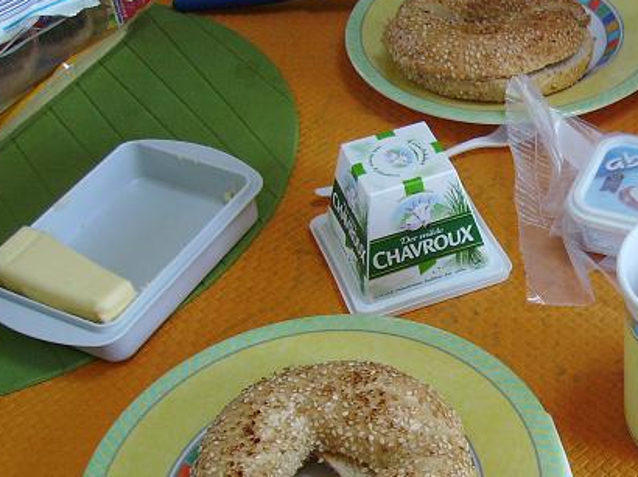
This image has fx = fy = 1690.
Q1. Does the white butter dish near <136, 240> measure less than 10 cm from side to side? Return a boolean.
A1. true

